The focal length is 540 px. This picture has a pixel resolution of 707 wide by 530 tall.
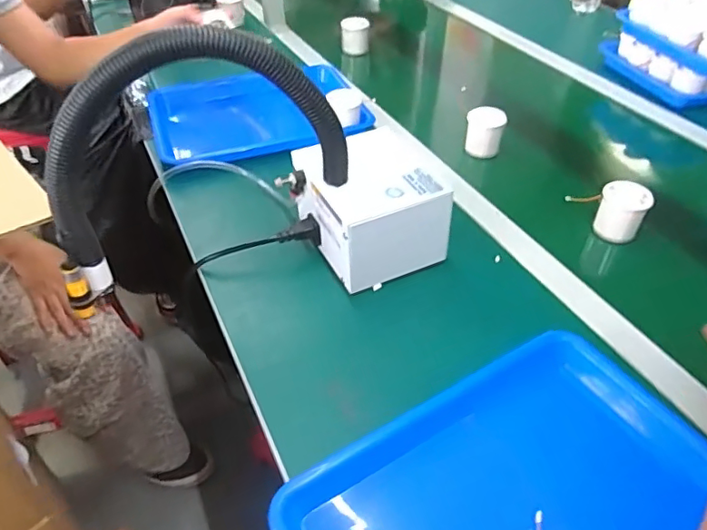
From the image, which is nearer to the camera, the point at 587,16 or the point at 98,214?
the point at 98,214

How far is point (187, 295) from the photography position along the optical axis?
3.907 ft

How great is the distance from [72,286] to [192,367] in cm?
81.1

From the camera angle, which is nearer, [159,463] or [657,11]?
[657,11]

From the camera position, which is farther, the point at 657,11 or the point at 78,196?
the point at 657,11

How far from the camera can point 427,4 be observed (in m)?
1.457

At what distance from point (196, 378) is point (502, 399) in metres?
0.966

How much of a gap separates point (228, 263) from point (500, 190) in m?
0.713

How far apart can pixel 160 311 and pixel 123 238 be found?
1.613 feet

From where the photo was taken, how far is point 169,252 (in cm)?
108.3

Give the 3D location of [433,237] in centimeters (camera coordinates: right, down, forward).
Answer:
(9.4, -3.2, 63.4)

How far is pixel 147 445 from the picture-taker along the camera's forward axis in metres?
1.069

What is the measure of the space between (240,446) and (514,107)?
0.951 meters

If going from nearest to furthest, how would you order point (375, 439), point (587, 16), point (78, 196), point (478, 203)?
point (375, 439)
point (78, 196)
point (478, 203)
point (587, 16)

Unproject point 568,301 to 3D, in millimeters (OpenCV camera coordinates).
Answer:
(246, 42, 610)

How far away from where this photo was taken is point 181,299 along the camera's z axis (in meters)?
1.201

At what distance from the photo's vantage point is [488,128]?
0.793 m

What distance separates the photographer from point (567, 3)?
4.470 ft

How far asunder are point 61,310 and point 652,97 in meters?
1.082

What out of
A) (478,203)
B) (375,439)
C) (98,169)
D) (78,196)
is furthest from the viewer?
(98,169)

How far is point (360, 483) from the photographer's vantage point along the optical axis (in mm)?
442

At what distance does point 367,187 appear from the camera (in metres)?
0.590

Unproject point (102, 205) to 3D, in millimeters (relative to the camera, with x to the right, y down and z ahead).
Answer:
(-437, -103, 942)
